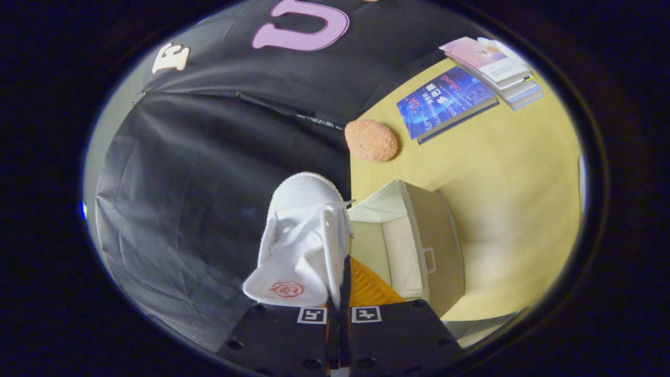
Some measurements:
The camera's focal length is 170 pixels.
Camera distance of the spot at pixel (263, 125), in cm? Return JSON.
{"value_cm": 66.0}

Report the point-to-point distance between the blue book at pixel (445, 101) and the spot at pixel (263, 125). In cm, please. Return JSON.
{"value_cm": 70.7}

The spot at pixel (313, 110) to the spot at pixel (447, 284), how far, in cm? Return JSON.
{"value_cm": 89.4}

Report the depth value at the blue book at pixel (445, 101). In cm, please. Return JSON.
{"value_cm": 29.7}

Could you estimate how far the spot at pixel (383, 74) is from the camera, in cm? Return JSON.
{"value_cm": 52.6}

